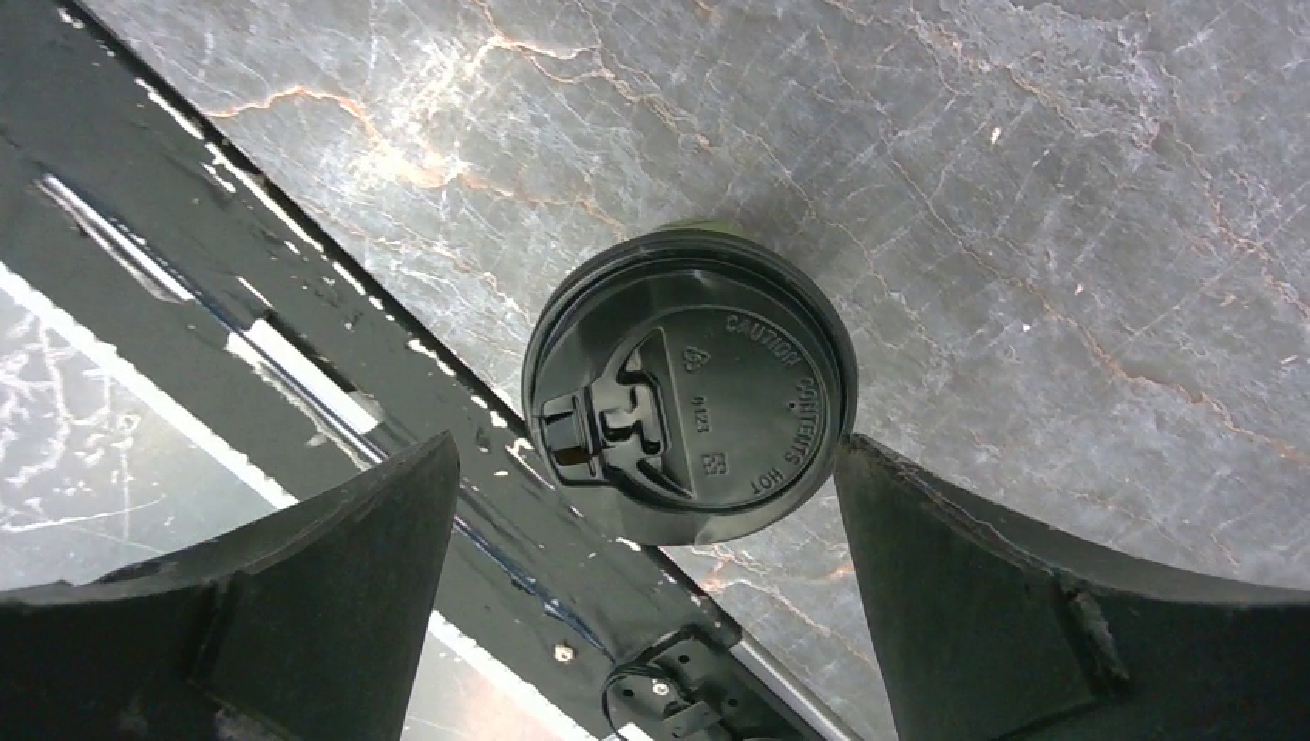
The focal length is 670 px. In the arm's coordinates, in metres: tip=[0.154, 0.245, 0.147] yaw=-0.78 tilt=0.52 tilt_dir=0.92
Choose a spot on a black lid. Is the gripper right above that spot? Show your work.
Black lid: at (689, 369)
Going straight down, the gripper lands at: (653, 401)
Error right in the image ≈ 0.009 m
Error up in the image ≈ 0.009 m
Image right, in the arm's axes = (cos(yaw), sin(yaw)) = (cos(-0.78), sin(-0.78)) = (0.711, -0.703)
Image up, in the arm's axes = (-sin(yaw), cos(yaw)) = (0.703, 0.711)
Move = error right × image right + error up × image up = 0.009 × (0.711, -0.703) + 0.009 × (0.703, 0.711) = (0.013, 0.000) m
New position = tip + move = (0.154, 0.245) + (0.013, 0.000) = (0.167, 0.245) m
Length of the move = √(0.013² + 0.000²) = 0.013 m
Lined up (within 0.02 m)? 0.013 < 0.02, so yes
